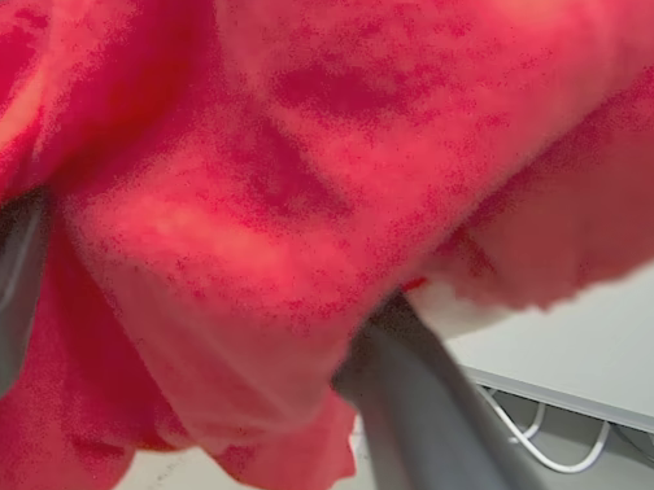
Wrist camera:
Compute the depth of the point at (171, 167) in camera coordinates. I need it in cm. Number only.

8.3

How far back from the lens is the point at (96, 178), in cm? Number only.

8.5

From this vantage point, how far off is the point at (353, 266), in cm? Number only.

7.7

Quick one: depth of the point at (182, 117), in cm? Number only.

8.3

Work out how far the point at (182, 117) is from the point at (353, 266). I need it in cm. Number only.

3.0

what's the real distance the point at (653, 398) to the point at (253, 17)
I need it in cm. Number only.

76.1

